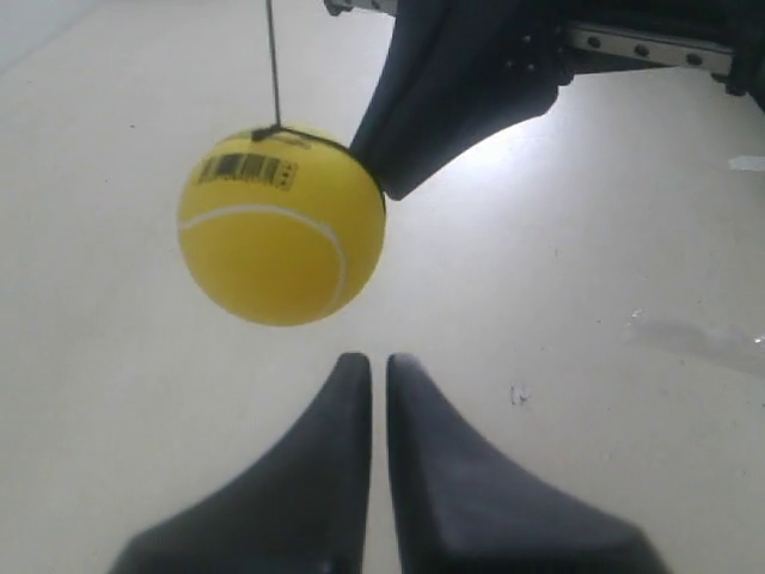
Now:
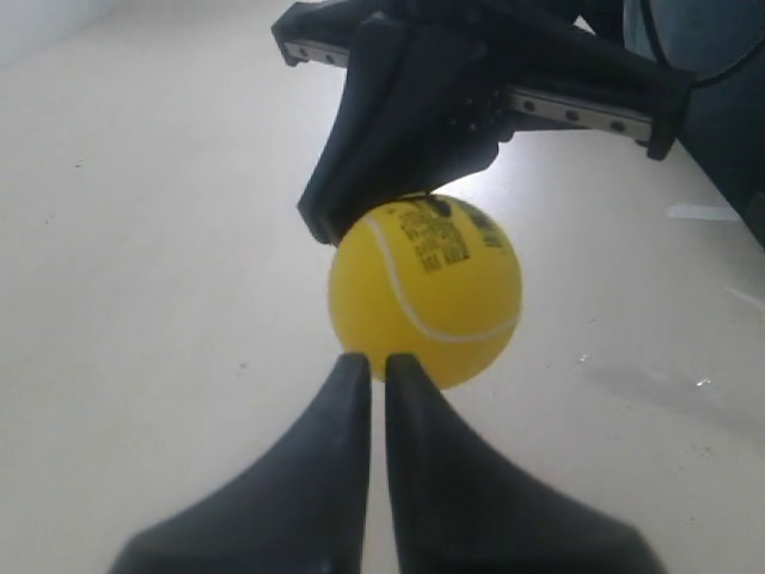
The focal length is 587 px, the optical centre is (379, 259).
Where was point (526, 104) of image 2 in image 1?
[590, 40]
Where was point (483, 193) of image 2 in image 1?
[531, 145]
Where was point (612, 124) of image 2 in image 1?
[687, 58]
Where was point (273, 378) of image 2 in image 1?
[318, 331]
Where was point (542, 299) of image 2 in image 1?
[592, 255]
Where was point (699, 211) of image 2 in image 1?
[763, 162]
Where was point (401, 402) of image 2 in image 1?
on the gripper
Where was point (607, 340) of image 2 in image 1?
[662, 296]
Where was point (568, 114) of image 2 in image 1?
[637, 49]
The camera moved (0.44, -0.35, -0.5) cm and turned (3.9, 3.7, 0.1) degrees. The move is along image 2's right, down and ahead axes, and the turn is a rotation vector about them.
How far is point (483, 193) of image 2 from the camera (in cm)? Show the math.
Same point in image 1: (531, 145)
Lens distortion: small
With the camera's turn undone = (531, 145) rotated by (-3.9, -3.7, -0.1) degrees = (490, 187)
Parallax in x = 490 - 483 = 7 px, too small to triangulate
Depth by eye ≈ 48.9 cm
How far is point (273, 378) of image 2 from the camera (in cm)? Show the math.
Same point in image 1: (318, 331)
Lens distortion: small
With the camera's turn undone = (318, 331) rotated by (-3.9, -3.7, -0.1) degrees = (279, 373)
Parallax in x = 279 - 273 = 6 px, too small to triangulate
Depth by eye ≈ 33.0 cm
